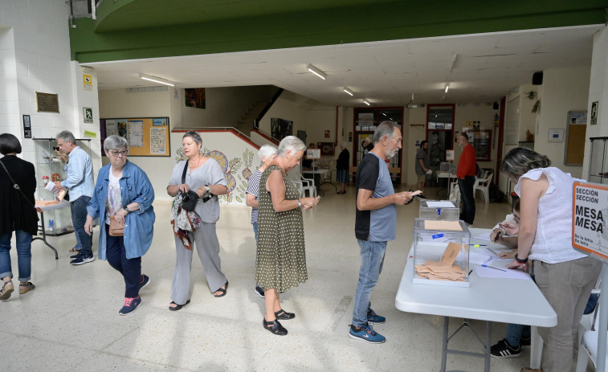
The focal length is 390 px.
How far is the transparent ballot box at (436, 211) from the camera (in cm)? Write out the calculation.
Opposite edges: (418, 208), (459, 210)
Physical size: about 30.1 cm
Size in pixels = sqrt((459 - 418)^2 + (210 - 208)^2) = 41 px
Distance from the camera = focal length * physical size / size in pixels = 390 * 30.1 / 41 = 286.3 cm
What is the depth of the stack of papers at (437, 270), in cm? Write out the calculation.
Opposite edges: (414, 269), (465, 273)
Physical size: about 27.6 cm
Size in pixels = sqrt((465 - 414)^2 + (273 - 269)^2) = 51 px
Distance from the camera = focal length * physical size / size in pixels = 390 * 27.6 / 51 = 211.1 cm
